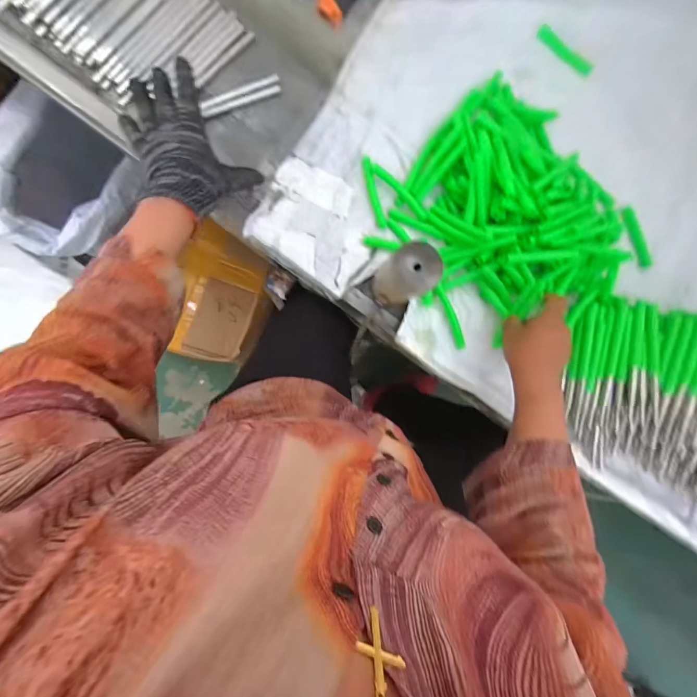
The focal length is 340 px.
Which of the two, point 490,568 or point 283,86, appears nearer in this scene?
point 490,568

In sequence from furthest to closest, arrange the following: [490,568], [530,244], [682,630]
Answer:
[682,630] > [530,244] > [490,568]

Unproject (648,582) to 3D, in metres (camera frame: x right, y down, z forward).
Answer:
(1.268, 0.990, 1.443)

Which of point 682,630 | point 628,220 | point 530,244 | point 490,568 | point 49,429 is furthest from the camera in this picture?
point 682,630

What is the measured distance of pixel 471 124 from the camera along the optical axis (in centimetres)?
47.1

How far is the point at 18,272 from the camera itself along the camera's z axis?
0.69 meters

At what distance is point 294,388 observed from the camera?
480 millimetres

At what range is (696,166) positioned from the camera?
547 millimetres

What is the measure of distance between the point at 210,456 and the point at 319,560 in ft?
0.30

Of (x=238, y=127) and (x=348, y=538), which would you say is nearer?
(x=348, y=538)

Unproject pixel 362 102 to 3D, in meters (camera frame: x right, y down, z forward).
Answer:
(0.020, -0.353, 0.491)

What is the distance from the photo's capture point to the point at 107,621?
4.85 inches

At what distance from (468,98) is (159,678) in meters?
0.65

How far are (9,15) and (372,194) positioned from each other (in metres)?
0.51

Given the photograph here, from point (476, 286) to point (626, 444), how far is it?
0.31 meters

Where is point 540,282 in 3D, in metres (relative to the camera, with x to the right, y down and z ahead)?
(0.276, -0.095, 0.491)

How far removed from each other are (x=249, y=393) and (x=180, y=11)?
528 mm

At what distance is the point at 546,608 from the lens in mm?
222

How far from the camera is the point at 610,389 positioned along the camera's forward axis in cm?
49.0

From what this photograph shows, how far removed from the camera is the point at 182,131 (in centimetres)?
37.7

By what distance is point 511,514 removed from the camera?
34.9 centimetres

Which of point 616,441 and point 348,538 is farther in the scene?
point 616,441
